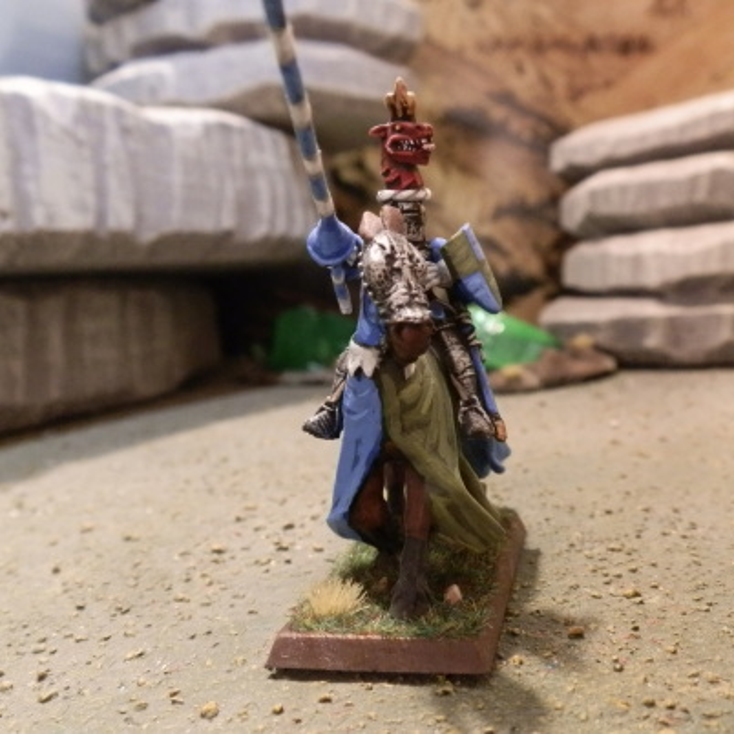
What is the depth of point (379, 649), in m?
0.107
